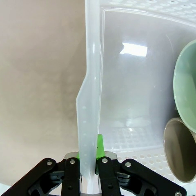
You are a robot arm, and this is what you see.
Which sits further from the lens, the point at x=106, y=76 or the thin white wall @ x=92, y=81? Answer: The point at x=106, y=76.
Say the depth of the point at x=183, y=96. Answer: ~16.1 cm.
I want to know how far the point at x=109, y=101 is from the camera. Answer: ~16.9 cm.
